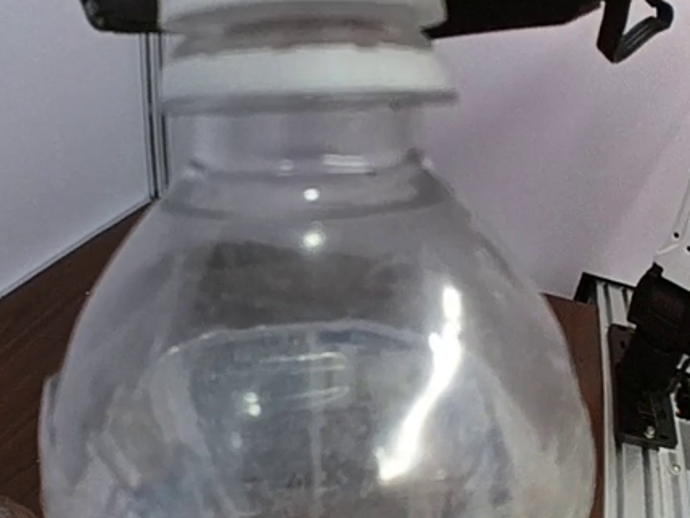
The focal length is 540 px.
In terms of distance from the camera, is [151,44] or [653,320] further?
[151,44]

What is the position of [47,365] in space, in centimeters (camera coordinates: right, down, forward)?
(-30.6, 11.1, 49.2)

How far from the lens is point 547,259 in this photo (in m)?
0.746

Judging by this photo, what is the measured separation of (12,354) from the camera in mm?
497

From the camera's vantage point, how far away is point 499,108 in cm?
67.4

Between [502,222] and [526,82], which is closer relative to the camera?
[526,82]

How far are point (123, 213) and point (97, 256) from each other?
15.1cm

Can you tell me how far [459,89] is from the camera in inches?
26.70

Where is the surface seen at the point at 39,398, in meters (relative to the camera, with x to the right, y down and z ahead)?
(-0.294, 0.136, 0.453)

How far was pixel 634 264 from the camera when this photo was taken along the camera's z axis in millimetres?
704

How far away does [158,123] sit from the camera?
2.758ft

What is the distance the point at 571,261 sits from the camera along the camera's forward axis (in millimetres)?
736

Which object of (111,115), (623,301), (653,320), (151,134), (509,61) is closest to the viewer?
(653,320)

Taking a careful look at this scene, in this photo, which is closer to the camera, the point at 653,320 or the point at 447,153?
the point at 653,320

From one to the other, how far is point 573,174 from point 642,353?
0.899 ft

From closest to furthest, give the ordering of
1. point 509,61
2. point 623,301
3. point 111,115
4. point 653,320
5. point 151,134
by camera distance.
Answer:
point 653,320
point 509,61
point 623,301
point 111,115
point 151,134

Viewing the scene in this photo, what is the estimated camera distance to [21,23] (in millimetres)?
541

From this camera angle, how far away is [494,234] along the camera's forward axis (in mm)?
754

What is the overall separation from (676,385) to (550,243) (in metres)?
0.285

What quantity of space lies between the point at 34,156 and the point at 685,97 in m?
0.848

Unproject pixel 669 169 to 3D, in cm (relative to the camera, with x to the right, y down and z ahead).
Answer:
(43.4, -11.8, 62.8)

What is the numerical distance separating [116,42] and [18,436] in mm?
584

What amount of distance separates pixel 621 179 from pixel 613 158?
1.23 inches
